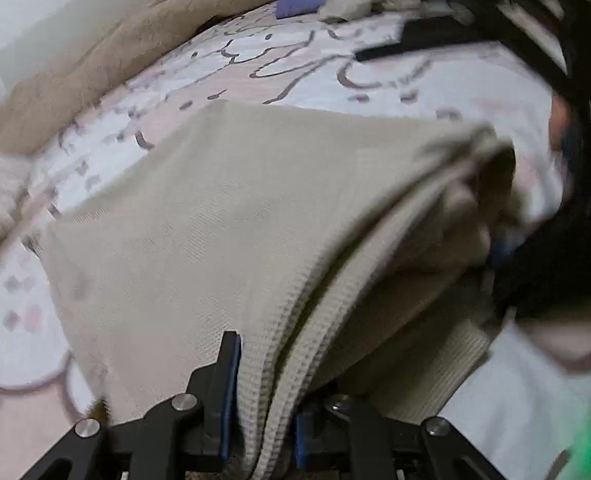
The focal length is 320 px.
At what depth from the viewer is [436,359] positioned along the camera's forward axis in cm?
12.4

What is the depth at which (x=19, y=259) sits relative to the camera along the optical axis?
1.068ft

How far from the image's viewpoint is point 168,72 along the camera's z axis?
69.9 cm

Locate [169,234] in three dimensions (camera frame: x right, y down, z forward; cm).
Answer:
(-9.2, -0.5, 21.8)

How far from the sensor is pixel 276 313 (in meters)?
0.09

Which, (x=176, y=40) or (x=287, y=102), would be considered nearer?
(x=287, y=102)

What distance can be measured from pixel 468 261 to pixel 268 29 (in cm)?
79.0

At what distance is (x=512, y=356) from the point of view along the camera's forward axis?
120 mm

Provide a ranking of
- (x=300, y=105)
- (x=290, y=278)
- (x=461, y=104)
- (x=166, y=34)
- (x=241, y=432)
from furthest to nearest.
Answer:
1. (x=166, y=34)
2. (x=300, y=105)
3. (x=461, y=104)
4. (x=290, y=278)
5. (x=241, y=432)

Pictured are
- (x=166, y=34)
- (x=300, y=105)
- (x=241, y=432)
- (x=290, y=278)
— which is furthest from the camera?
(x=166, y=34)

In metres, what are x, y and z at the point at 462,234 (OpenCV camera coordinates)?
(0.073, -0.004, 0.125)

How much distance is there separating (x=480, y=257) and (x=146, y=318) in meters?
0.18

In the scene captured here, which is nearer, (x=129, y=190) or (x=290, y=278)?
(x=290, y=278)

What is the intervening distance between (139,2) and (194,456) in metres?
1.39

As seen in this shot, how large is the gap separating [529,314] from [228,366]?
14.5 centimetres

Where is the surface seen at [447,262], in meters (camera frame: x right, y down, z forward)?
(0.065, 0.009, 0.124)

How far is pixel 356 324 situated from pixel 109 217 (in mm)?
246

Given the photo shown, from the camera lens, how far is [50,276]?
8.04 inches

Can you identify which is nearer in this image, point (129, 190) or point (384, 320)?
point (384, 320)

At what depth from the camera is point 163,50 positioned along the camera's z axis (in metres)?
0.85

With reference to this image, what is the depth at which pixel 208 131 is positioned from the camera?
31.3 centimetres

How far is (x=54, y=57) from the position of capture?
75.3 centimetres

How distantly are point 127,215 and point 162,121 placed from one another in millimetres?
264
